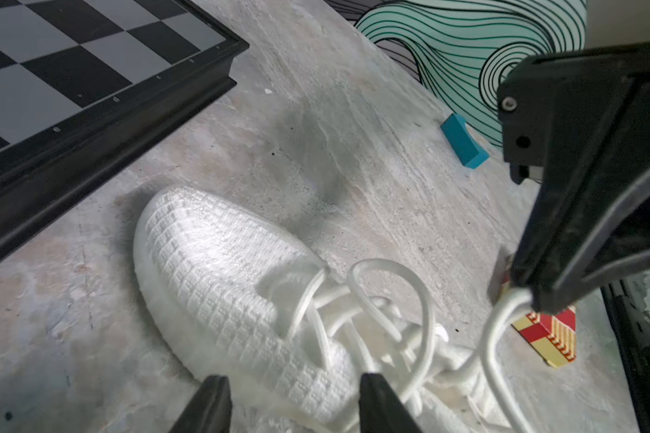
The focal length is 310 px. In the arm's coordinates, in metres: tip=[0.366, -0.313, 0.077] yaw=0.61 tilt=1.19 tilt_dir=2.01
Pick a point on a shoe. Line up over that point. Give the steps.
Shoe: pixel (255, 314)
Where the gripper would land: (236, 422)
Gap right in the picture ≈ -0.008 m, after correcting for the viewing angle (in raw pixels, the point is right of the landing spot)
Gap up in the picture ≈ 0.030 m
Picture right, in the arm's axes = (cos(yaw), sin(yaw)) = (cos(0.61), sin(0.61)) = (0.820, 0.573)
Picture up, in the arm's axes = (-sin(yaw), cos(yaw)) = (-0.573, 0.820)
Move = gap right · picture right + gap up · picture up = -0.008 · (0.820, 0.573) + 0.030 · (-0.573, 0.820) = (-0.024, 0.020) m
Target = tip + move = (0.366, -0.313) + (-0.024, 0.020) = (0.342, -0.293) m
Distance to move = √((-0.024)² + 0.020²) = 0.031 m
Lined up to begin with (within 0.02 m)? 0.031 ≥ 0.02, so no
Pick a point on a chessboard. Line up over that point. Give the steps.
Chessboard: pixel (30, 42)
Where the gripper would land: (236, 422)
Gap right in the picture ≈ -0.140 m
Gap up in the picture ≈ 0.145 m
Picture right, in the arm's axes = (cos(yaw), sin(yaw)) = (cos(0.61), sin(0.61)) = (0.820, 0.573)
Picture up, in the arm's axes = (-sin(yaw), cos(yaw)) = (-0.573, 0.820)
Move = gap right · picture right + gap up · picture up = -0.140 · (0.820, 0.573) + 0.145 · (-0.573, 0.820) = (-0.198, 0.039) m
Target = tip + move = (0.366, -0.313) + (-0.198, 0.039) = (0.168, -0.274) m
Distance to move = √((-0.198)² + 0.039²) = 0.202 m
Lined up to begin with (within 0.02 m)? 0.202 ≥ 0.02, so no
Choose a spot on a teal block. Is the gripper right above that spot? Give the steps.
Teal block: pixel (471, 154)
Where the gripper would land: (236, 422)
Gap right in the picture ≈ 0.286 m
Gap up in the picture ≈ 0.301 m
Picture right, in the arm's axes = (cos(yaw), sin(yaw)) = (cos(0.61), sin(0.61)) = (0.820, 0.573)
Picture up, in the arm's axes = (-sin(yaw), cos(yaw)) = (-0.573, 0.820)
Move = gap right · picture right + gap up · picture up = 0.286 · (0.820, 0.573) + 0.301 · (-0.573, 0.820) = (0.062, 0.411) m
Target = tip + move = (0.366, -0.313) + (0.062, 0.411) = (0.428, 0.098) m
Distance to move = √(0.062² + 0.411²) = 0.416 m
Lined up (within 0.02 m)? 0.416 ≥ 0.02, so no
